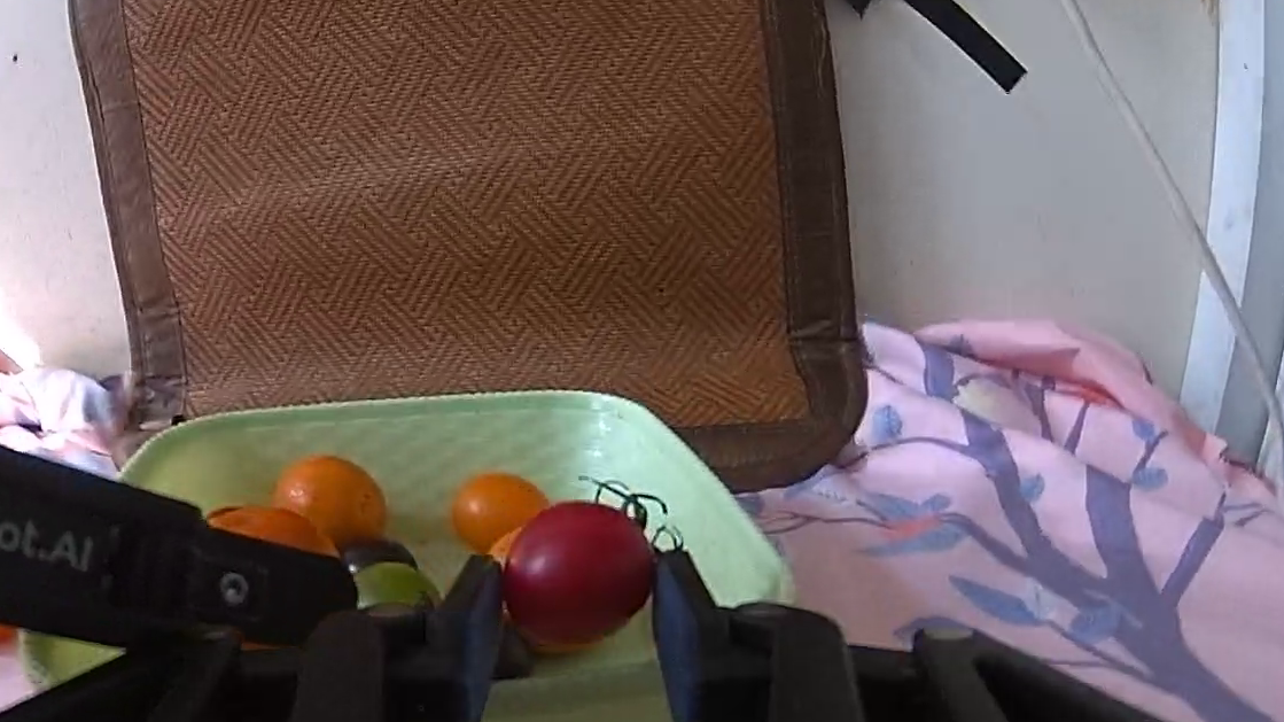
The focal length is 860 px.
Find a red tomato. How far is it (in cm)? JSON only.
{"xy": [582, 566], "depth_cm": 13.2}
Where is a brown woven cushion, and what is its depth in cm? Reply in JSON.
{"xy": [461, 94], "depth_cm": 38.6}
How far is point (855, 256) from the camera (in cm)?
42.1
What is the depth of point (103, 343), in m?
0.448
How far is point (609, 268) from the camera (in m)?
0.404
